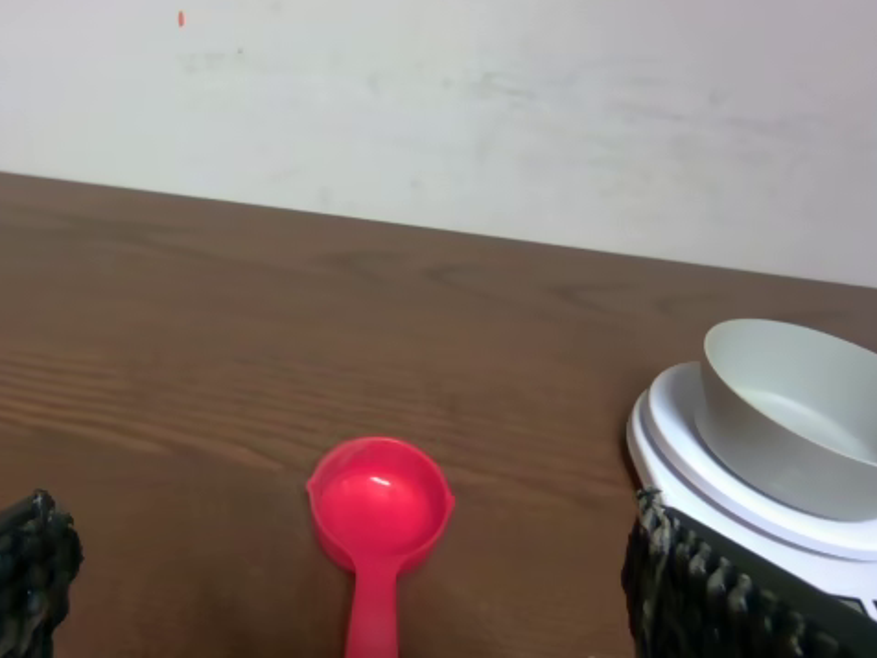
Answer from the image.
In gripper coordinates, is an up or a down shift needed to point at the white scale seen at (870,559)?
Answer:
down
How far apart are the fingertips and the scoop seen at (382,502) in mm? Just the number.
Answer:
205
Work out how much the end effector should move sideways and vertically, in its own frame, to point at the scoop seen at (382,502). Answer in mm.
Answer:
right 13 / down 133
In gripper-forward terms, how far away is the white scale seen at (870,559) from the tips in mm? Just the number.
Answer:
131
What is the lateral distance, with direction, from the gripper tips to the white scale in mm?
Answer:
right 240
